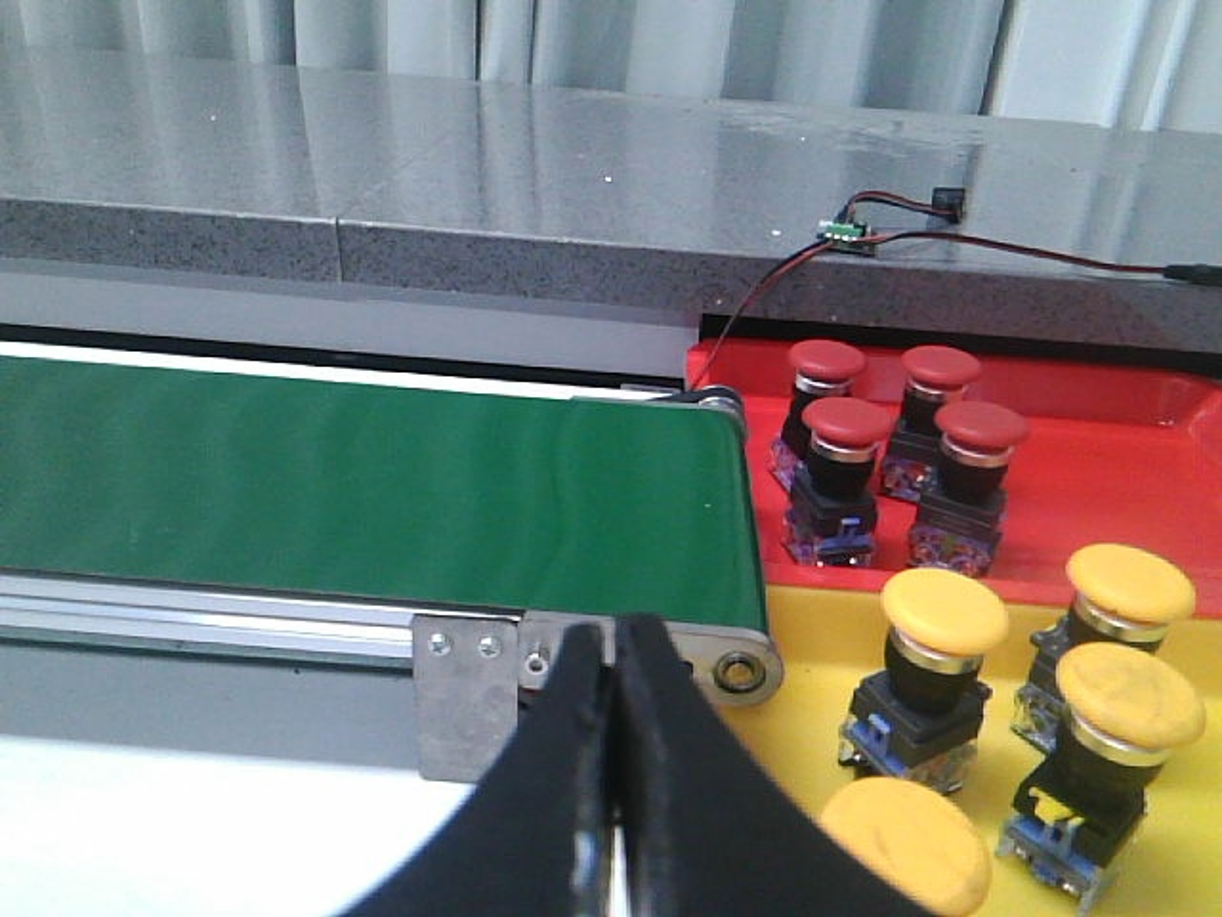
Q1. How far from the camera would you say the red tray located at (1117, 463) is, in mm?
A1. 541

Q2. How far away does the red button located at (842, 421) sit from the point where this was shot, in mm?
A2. 397

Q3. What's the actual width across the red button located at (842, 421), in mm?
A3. 37

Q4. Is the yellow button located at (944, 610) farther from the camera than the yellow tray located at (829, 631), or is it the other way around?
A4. yellow tray

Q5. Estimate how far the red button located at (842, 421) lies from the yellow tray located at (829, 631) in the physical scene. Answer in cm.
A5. 9

